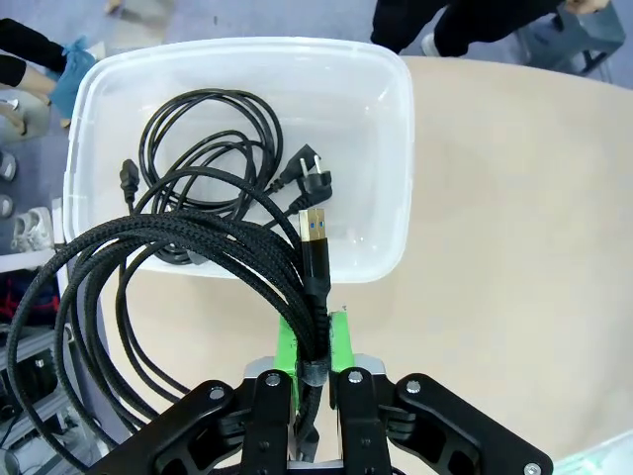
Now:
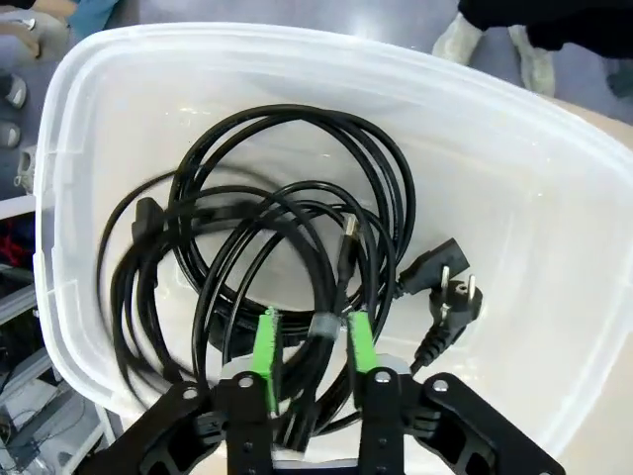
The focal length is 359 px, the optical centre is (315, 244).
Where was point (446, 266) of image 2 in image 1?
[302, 158]
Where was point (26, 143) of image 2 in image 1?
[18, 212]
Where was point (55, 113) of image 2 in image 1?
[82, 98]
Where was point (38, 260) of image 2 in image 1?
[66, 175]
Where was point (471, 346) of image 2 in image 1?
[350, 227]
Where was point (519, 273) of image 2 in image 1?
[368, 166]
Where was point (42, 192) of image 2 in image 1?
[72, 138]
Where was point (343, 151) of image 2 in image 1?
[236, 112]
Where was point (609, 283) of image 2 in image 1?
[394, 125]
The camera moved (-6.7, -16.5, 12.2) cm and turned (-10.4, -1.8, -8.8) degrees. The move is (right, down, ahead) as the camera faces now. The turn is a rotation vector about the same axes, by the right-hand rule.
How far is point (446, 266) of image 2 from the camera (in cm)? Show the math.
Match in image 1: (302, 158)
Lens distortion: too large to triangulate
Depth ~ 21.9 cm
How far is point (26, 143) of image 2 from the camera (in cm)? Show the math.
Match in image 1: (18, 212)
Lens distortion: too large to triangulate
Depth ~ 121.2 cm
